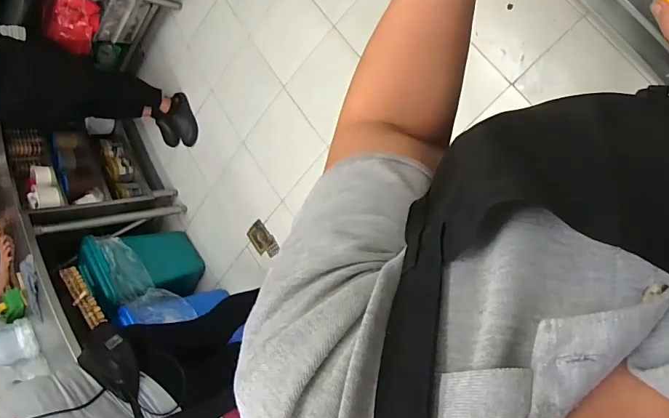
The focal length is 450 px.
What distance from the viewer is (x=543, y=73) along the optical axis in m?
1.127

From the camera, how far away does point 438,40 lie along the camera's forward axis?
1.080ft

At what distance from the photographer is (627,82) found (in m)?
0.979

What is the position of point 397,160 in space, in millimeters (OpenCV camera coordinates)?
(41, -31, 287)

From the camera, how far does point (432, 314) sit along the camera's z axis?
0.175 metres

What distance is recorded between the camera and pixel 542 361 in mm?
138

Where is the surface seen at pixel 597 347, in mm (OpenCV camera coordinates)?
(86, 52, 132)

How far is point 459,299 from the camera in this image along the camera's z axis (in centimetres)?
17.9

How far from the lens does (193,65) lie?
6.317 feet

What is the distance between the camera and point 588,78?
3.479 feet

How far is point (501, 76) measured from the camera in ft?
3.891
